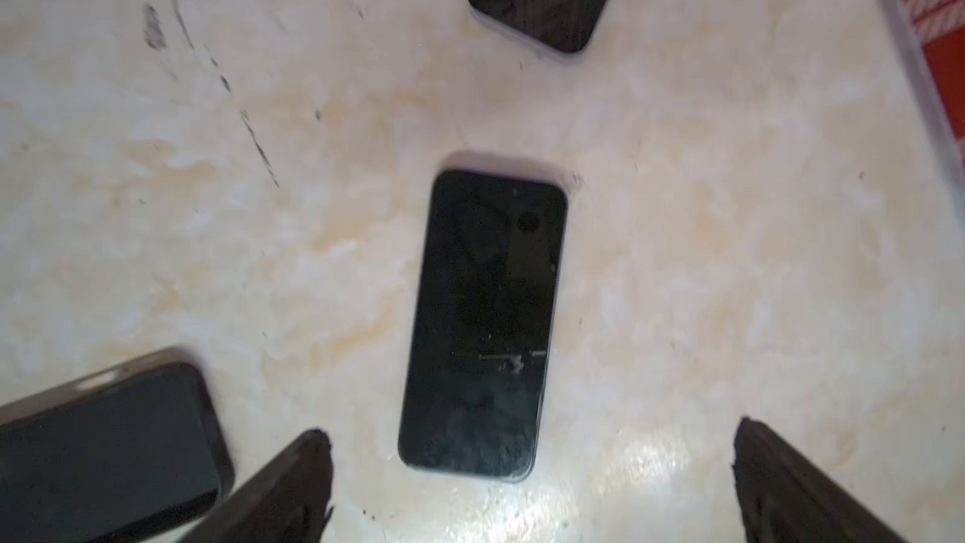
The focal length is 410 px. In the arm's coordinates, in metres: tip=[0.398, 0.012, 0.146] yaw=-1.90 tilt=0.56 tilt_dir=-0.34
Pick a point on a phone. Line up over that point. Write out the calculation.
Phone: pixel (484, 324)
Where the gripper would land: (528, 351)
Offset right in the image ≈ -0.023 m
Offset up in the image ≈ 0.013 m
Image right, in the arm's axes = (cos(yaw), sin(yaw)) = (cos(-1.90), sin(-1.90)) = (-0.323, -0.946)
Image up, in the arm's axes = (-sin(yaw), cos(yaw)) = (0.946, -0.323)
Move = offset right × image right + offset up × image up = -0.023 × (-0.323, -0.946) + 0.013 × (0.946, -0.323) = (0.020, 0.018) m
Target = tip + move = (0.398, 0.012) + (0.020, 0.018) = (0.418, 0.030) m
Length of the move = √(0.020² + 0.018²) = 0.027 m
Already lined up (within 0.02 m)? 0.027 ≥ 0.02, so no
